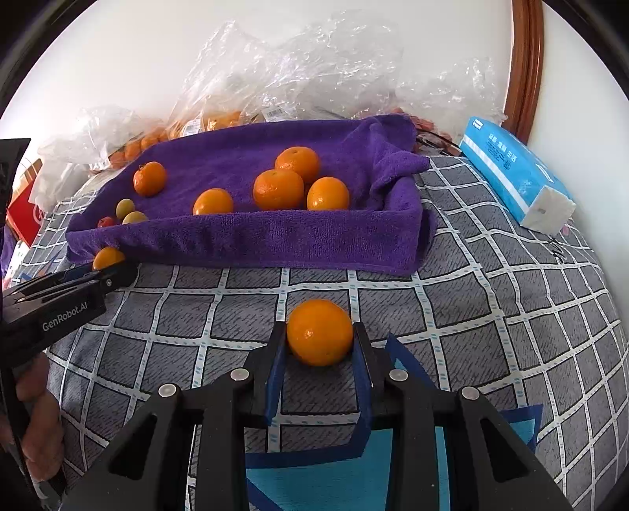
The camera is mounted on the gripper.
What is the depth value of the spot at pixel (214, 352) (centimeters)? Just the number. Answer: 11.7
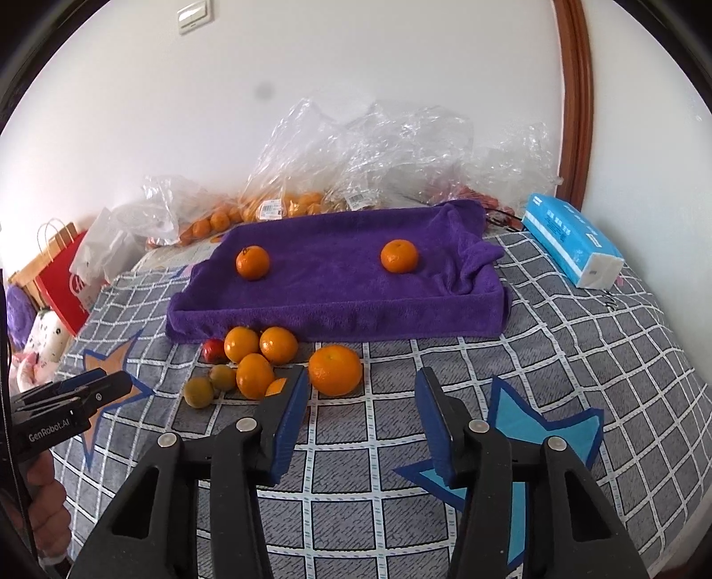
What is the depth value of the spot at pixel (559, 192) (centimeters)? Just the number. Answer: 48.3
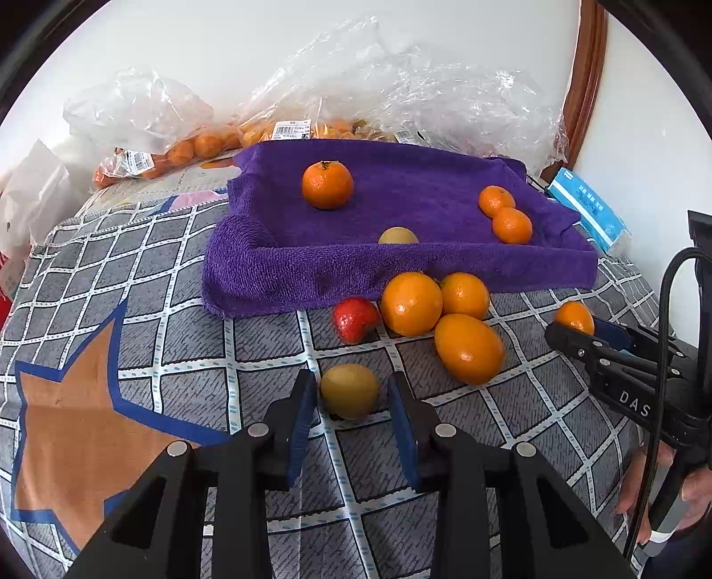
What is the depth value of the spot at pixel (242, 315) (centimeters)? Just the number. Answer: 14.1
